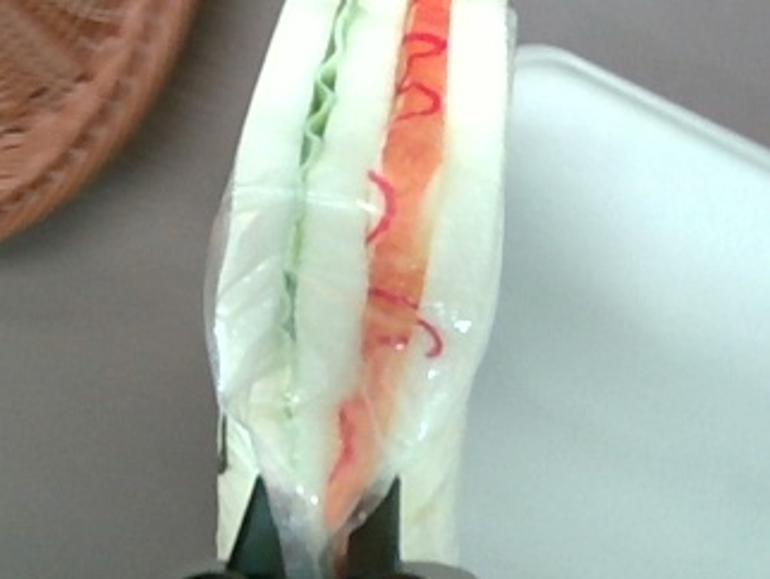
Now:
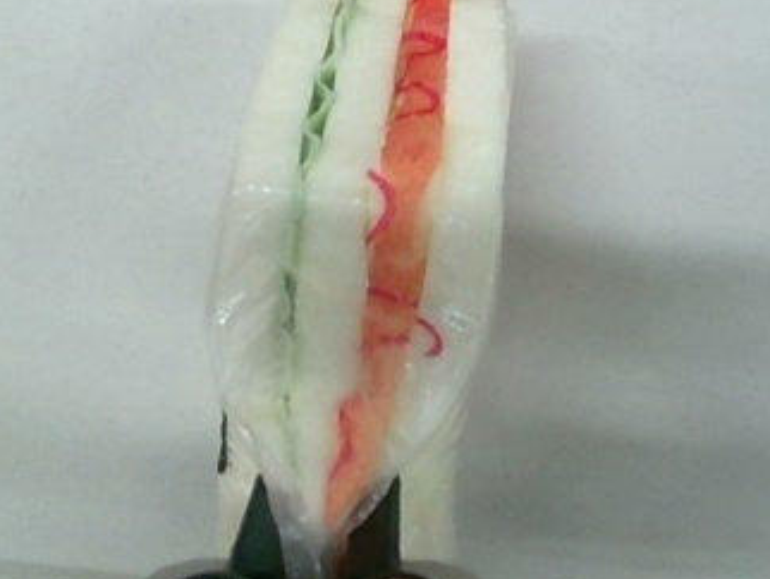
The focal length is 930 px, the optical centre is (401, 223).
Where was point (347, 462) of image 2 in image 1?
moved
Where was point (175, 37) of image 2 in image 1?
[647, 310]
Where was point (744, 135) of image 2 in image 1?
out of view
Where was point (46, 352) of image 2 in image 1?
[464, 470]
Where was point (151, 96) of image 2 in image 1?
[613, 341]
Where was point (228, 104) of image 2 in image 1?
[662, 364]
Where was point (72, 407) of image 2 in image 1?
[466, 511]
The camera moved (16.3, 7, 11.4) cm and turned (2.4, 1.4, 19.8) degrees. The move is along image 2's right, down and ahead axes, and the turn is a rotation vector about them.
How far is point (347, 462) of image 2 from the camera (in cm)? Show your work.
Match in image 1: it moved, so can't triangulate
Depth by eye ≈ 14.4 cm
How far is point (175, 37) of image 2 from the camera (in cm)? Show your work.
Match in image 1: (647, 310)
Lens distortion: small
Without the rotation = (647, 310) rotated by (-2.4, -1.4, -19.8) degrees = (645, 264)
Disparity in x = 645 - 175 = 470 px
Pixels from centre = 645 - 401 = 244 px
Depth = (focal length · move right - pixels from centre · move ahead) / disparity = (930 · 16.3 - 244 · 11.4) / 470 = (15159 - 2781.6) / 470 = 12377.4 / 470 = 26.3 cm
